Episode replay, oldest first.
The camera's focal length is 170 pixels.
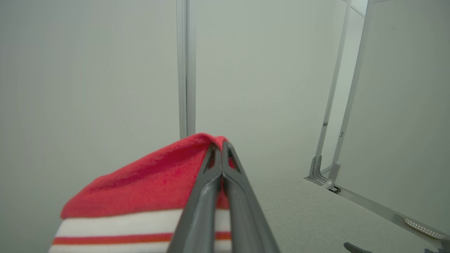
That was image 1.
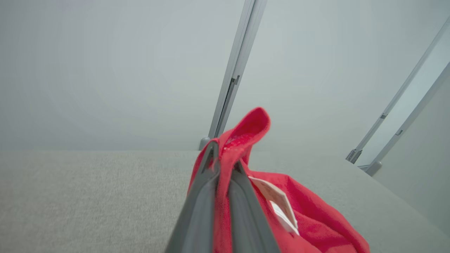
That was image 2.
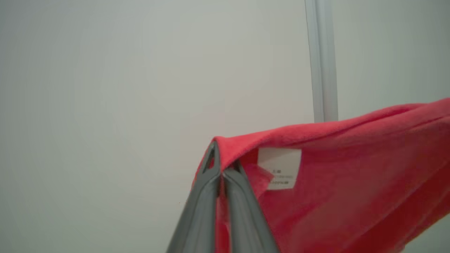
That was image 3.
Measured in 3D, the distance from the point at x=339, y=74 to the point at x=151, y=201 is 53.7 centimeters.
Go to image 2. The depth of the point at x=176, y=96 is 57.3 centimeters.
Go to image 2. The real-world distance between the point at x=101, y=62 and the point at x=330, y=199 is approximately 67.6 centimeters.
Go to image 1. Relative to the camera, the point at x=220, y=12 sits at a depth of 65.9 centimeters.
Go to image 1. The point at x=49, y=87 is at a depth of 44.3 centimeters.
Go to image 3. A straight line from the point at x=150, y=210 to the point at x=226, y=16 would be 42.1 centimeters long.
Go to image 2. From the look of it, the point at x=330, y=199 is 38.6 centimeters from the camera.
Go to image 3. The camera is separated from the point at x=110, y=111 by 30.5 centimeters.
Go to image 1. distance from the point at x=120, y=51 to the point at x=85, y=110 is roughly 21.1 centimeters
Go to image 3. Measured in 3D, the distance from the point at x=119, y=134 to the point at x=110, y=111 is 4.5 centimeters.
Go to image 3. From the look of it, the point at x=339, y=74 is 42.9 centimeters from the camera.
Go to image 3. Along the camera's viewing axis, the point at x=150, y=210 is 34.0 centimeters out.
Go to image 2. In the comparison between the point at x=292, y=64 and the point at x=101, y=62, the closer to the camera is the point at x=101, y=62.
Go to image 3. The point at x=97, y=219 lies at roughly 31.7 centimeters from the camera.
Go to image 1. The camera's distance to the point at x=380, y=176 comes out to 100.9 centimeters.
